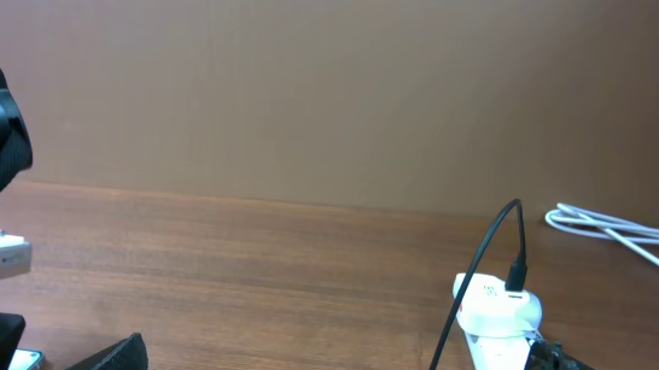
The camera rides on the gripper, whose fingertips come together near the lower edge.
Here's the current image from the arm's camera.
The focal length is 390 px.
Question: How far apart sideways are the gripper tips and the phone at <28, 357>, and in what direction? (in centimeters)
Answer: Left 25.0 centimetres.

Question: How far in front of the end effector tip, along its axis, is the phone at <28, 357>? (in centimeters)
Answer: 16.4 centimetres.

